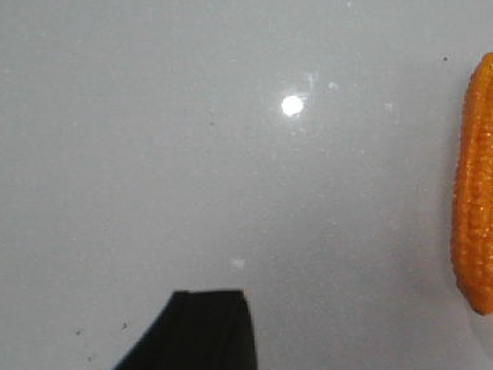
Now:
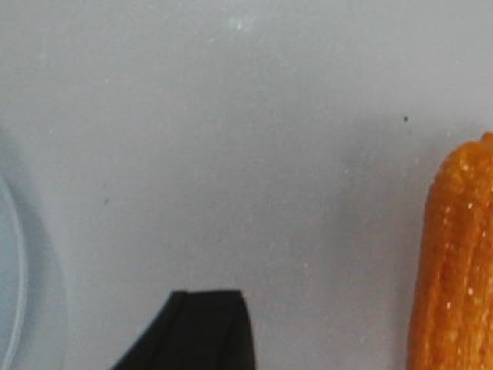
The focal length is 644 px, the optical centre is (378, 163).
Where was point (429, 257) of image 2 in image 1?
[467, 129]
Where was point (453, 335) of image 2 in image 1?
[487, 176]
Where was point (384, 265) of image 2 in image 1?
[433, 161]
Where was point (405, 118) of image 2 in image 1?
[445, 59]
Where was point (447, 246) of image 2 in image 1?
[481, 117]
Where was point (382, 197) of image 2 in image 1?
[429, 113]
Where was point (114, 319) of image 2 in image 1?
[220, 203]
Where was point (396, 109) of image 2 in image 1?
[439, 52]
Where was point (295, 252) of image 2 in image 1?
[361, 153]
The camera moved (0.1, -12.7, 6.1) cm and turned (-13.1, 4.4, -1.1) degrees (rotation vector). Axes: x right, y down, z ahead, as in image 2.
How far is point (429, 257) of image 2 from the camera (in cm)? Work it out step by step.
Same point in image 1: (467, 129)
Lens distortion: small
With the camera's turn undone = (467, 129) rotated by (13.1, -4.4, 1.1) degrees = (421, -21)
Disparity in y = -21 - 257 = -278 px
Pixels from centre = -21 - 163 = -184 px
Depth = (focal length * move down - pixels from centre * move ahead) / disparity = (644 * (-12.7) - (-184) * 6.1) / (-278) = (-8178.8 - (-1122.4)) / (-278) = -7056.4 / (-278) = 25.4 cm
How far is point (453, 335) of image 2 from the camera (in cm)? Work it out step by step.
Same point in image 1: (487, 176)
Lens distortion: small
With the camera's turn undone = (487, 176) rotated by (13.1, -4.4, 1.1) degrees = (439, 29)
Disparity in y = 29 - 335 = -306 px
Pixels from centre = 29 - 163 = -134 px
Depth = (focal length * move down - pixels from centre * move ahead) / disparity = (644 * (-12.7) - (-134) * 6.1) / (-306) = (-8178.8 - (-817.4)) / (-306) = -7361.4 / (-306) = 24.1 cm
